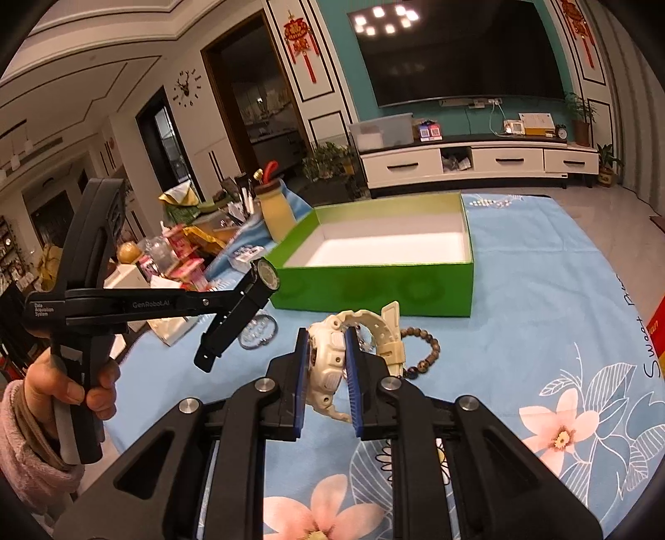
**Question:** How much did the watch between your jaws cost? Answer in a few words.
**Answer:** Can't tell from the photo.

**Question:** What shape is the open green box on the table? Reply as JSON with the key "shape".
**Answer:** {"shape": "rectangular"}

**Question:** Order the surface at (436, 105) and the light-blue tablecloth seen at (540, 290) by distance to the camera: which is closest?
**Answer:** The light-blue tablecloth seen at (540, 290)

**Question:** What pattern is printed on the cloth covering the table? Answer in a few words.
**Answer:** Pink flowers and outlined leaves.

